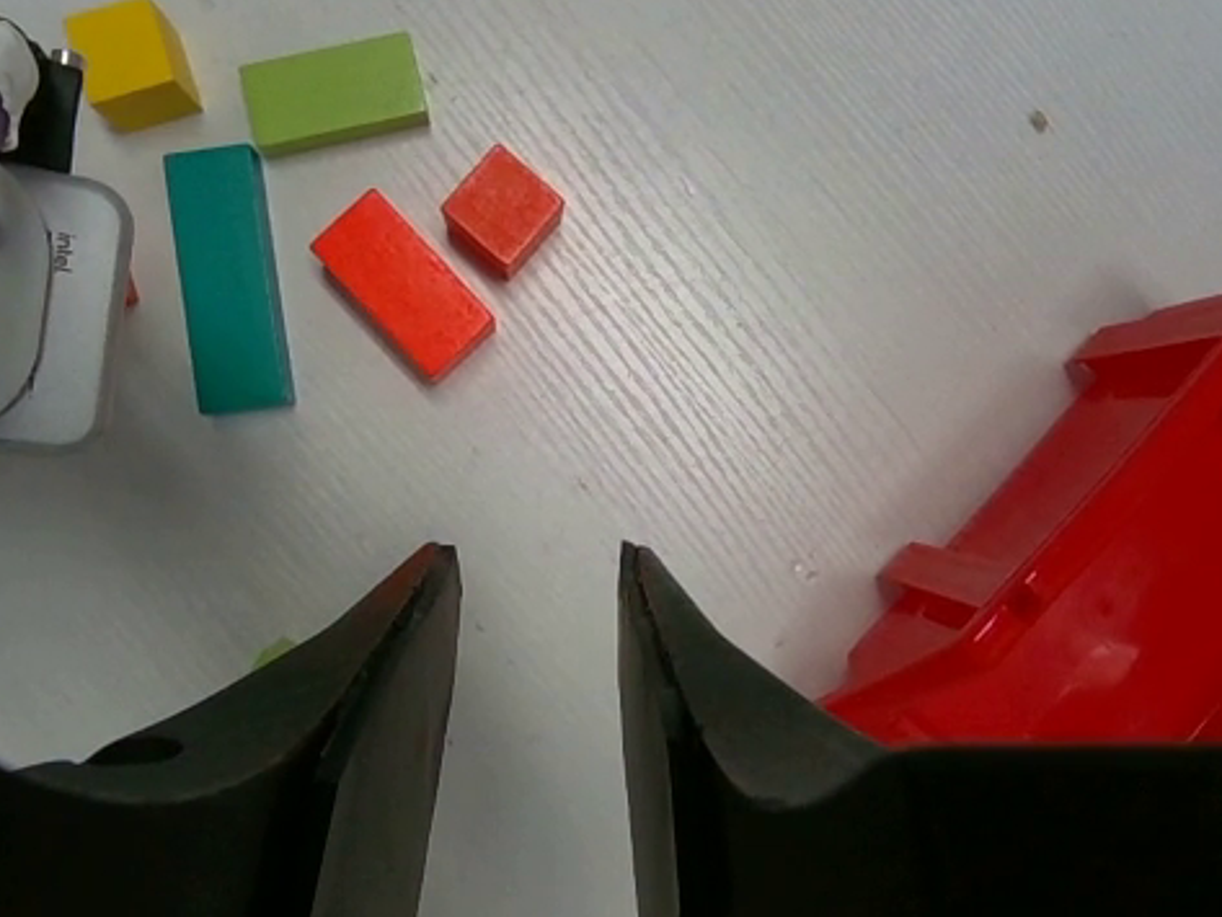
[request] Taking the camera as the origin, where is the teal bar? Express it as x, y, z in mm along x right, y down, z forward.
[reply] (-104, -78, 287)
